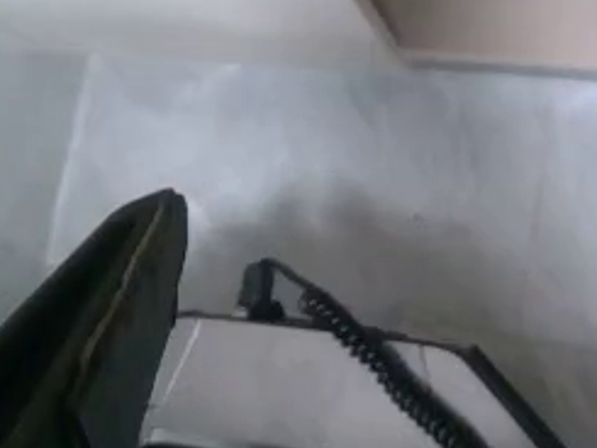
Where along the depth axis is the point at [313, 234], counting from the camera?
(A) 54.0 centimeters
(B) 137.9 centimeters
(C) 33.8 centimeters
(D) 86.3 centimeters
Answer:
D
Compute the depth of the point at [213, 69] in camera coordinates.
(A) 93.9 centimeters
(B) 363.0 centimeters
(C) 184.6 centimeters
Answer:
A
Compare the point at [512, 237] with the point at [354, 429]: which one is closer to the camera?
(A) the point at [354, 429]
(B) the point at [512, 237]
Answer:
A
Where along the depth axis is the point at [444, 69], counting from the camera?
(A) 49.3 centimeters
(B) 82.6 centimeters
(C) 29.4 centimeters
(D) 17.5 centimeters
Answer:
B
